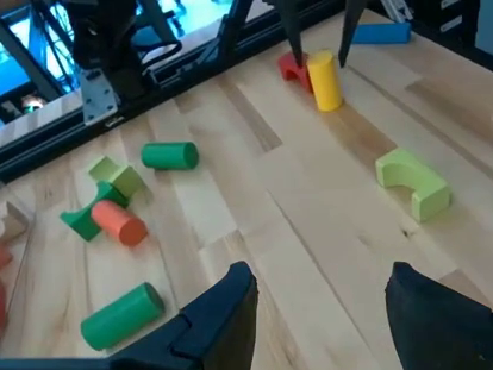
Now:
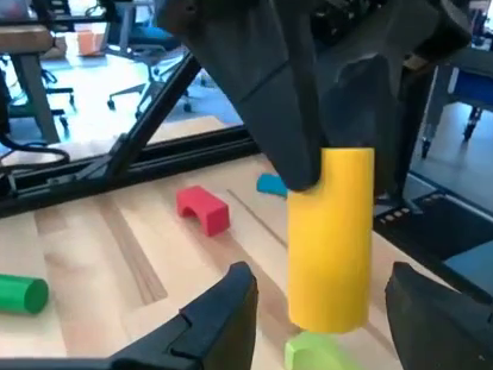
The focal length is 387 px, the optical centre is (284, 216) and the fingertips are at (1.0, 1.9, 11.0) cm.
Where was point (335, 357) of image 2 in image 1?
[416, 166]
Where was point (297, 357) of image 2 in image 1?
[385, 172]
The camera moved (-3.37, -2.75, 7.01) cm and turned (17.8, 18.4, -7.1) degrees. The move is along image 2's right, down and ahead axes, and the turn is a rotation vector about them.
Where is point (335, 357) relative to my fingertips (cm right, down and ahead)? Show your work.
Same point in image 1: (416, 166)
Lens distortion: small
Corrected for the turn = (416, 166) rotated by (-17.8, -18.4, 7.1) degrees = (285, 296)
Parallax in y = 296 - 357 = -61 px
Pixels from centre = 296 - 216 = 80 px
Depth = (focal length * move down - pixels from centre * move ahead) / parallax = (387 * (-2.75) - 80 * 7.01) / (-61) = (-1064.25 - 560.8) / (-61) = -1625.05 / (-61) = 26.6 cm
Right of the camera = (x - centre x) * depth / focal length = (335 - 284) * 26.6 / 387 = 3.5 cm
Down from the camera = (y - centre y) * depth / focal length = (357 - 216) * 26.6 / 387 = 9.7 cm
From the fingertips = (right, down, depth) - fingertips = (3.5, 9.7, 26.6) - (1.0, 1.9, 11.0) = (2.5, 7.8, 15.6) cm
Between the fingers? no
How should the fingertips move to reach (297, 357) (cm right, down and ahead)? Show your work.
Same point in image 1: (385, 172)
Lens distortion: small
Corrected for the turn = (385, 172) rotated by (-17.8, -18.4, 7.1) degrees = (255, 299)
Parallax in y = 299 - 357 = -58 px
Pixels from centre = 299 - 216 = 83 px
Depth = (focal length * move down - pixels from centre * move ahead) / parallax = (387 * (-2.75) - 83 * 7.01) / (-58) = (-1064.25 - 581.83) / (-58) = -1646.08 / (-58) = 28.4 cm
Right of the camera = (x - centre x) * depth / focal length = (297 - 284) * 28.4 / 387 = 1.0 cm
Down from the camera = (y - centre y) * depth / focal length = (357 - 216) * 28.4 / 387 = 10.3 cm
From the fingertips = (right, down, depth) - fingertips = (1.0, 10.3, 28.4) - (1.0, 1.9, 11.0) = (0.0, 8.4, 17.4) cm
Between the fingers? no
